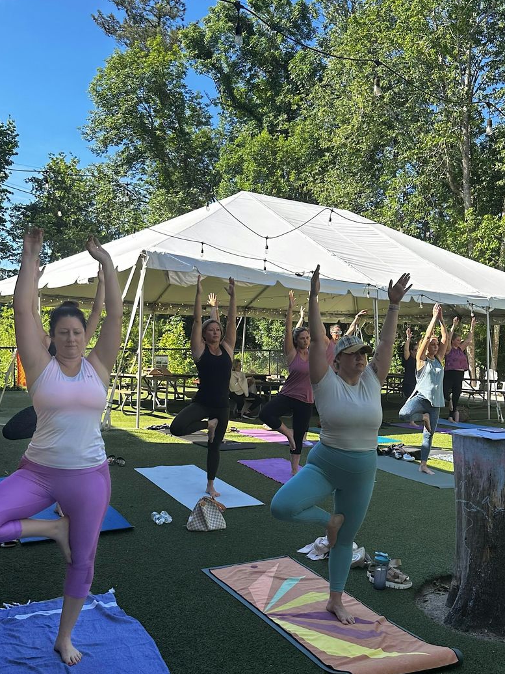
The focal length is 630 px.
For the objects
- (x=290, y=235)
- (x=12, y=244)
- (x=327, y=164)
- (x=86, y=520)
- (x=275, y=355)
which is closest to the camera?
(x=86, y=520)

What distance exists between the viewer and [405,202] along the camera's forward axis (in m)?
26.1

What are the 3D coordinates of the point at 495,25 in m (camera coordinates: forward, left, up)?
(24.49, -9.24, 11.70)

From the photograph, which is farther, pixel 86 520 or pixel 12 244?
pixel 12 244

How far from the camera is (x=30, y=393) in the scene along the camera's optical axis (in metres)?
2.69

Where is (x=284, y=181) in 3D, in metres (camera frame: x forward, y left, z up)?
(30.79, -1.58, 7.27)

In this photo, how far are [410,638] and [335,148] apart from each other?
2687cm

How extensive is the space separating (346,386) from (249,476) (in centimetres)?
443

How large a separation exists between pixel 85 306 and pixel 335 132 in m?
15.0

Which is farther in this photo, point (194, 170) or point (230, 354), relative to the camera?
point (194, 170)

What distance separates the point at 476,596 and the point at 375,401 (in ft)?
4.27

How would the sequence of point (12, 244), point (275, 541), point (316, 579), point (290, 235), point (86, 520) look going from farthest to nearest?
1. point (12, 244)
2. point (290, 235)
3. point (275, 541)
4. point (316, 579)
5. point (86, 520)

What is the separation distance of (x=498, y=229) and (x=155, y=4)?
82.4ft

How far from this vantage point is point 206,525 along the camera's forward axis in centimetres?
518

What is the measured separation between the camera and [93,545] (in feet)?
9.12

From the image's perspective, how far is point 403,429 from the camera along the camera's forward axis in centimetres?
1195

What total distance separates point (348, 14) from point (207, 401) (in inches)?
1230

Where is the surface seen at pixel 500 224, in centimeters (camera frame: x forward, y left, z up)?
(2227, -883, 397)

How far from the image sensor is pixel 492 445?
11.2 ft

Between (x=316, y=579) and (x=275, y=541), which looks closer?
(x=316, y=579)

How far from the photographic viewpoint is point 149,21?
37.7m

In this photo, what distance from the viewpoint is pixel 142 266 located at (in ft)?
34.0

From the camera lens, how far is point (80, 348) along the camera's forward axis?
293 centimetres
